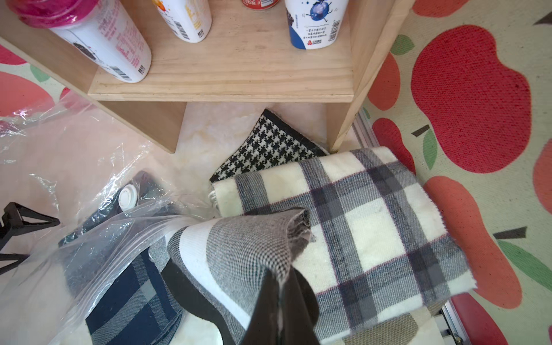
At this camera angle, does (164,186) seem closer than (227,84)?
No

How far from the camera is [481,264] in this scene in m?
0.295

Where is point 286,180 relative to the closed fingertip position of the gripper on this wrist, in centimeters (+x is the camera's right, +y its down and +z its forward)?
(1.7, -3.2, 23.5)

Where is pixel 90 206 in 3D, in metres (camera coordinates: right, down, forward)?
(-0.433, 0.083, 0.451)

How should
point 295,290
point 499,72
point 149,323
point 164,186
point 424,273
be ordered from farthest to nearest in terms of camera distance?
point 164,186 > point 149,323 > point 424,273 > point 499,72 > point 295,290

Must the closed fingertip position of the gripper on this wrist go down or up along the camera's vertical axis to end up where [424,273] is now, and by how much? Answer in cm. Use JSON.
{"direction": "down", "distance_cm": 9.4}

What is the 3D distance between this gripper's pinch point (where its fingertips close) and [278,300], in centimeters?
2.4

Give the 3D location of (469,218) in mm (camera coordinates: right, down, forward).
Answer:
(301, 72, 299)

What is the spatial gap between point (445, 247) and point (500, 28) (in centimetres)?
27.3

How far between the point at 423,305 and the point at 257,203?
282 millimetres

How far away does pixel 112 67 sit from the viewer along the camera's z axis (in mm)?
246

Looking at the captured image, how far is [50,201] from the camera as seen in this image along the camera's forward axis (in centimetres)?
46.3

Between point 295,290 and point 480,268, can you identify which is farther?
point 480,268

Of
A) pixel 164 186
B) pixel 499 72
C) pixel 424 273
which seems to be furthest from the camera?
pixel 164 186

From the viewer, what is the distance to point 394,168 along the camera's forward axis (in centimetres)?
36.8

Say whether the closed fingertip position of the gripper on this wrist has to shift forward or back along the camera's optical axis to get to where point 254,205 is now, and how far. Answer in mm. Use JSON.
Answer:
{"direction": "forward", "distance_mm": 220}

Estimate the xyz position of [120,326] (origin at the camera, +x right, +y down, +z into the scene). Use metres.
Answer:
(-0.286, 0.272, 0.356)

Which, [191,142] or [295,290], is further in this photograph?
[191,142]

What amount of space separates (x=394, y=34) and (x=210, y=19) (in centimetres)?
25.5

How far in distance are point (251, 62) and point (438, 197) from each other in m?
0.384

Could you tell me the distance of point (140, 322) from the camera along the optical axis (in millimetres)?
355

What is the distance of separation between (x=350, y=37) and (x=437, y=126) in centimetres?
19.6

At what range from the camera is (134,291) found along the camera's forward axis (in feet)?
1.225

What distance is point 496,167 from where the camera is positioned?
0.806 ft

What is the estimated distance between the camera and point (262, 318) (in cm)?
6.3

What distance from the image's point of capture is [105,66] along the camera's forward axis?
0.248 meters

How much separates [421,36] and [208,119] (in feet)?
1.496
